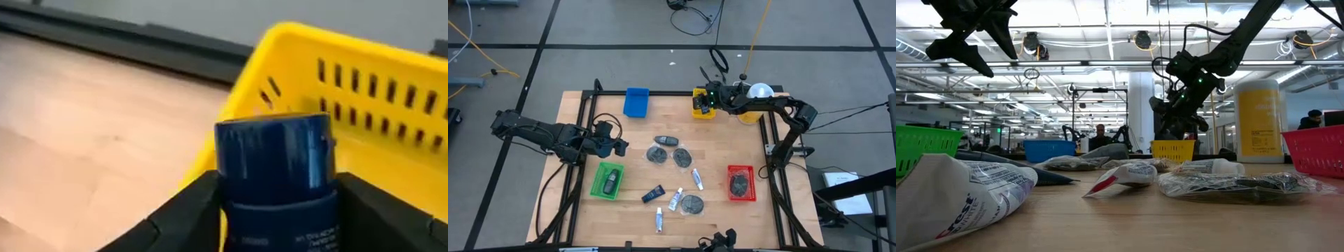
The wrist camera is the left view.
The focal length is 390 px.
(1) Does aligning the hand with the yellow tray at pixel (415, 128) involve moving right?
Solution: yes
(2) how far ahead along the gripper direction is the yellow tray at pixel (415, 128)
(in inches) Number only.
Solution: 1.9
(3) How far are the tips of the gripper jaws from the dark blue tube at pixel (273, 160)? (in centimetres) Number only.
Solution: 2.5
